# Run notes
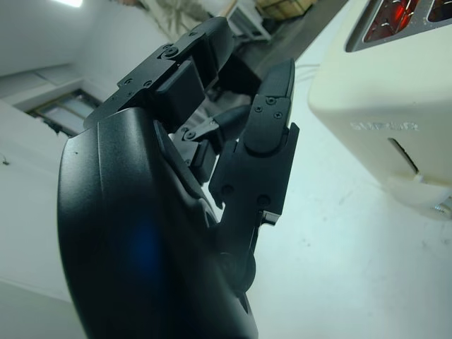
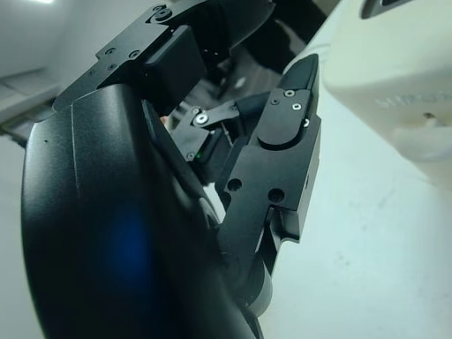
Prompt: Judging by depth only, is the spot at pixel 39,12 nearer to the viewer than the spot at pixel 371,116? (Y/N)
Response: N.

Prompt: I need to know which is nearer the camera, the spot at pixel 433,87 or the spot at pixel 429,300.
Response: The spot at pixel 433,87.

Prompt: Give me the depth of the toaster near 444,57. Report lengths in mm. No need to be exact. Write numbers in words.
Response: One hundred five millimetres.

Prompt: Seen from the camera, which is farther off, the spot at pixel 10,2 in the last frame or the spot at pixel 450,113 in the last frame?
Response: The spot at pixel 10,2 in the last frame.

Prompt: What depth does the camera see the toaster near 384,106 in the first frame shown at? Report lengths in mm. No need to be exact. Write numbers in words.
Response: One hundred ten millimetres.

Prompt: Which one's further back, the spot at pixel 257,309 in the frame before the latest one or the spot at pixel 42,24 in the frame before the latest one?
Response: The spot at pixel 42,24 in the frame before the latest one.

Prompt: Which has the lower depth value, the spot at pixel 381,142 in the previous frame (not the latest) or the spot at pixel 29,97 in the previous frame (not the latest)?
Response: The spot at pixel 381,142 in the previous frame (not the latest).

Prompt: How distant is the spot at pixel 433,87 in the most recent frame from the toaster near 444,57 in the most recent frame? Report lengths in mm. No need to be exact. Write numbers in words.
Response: Fifteen millimetres.

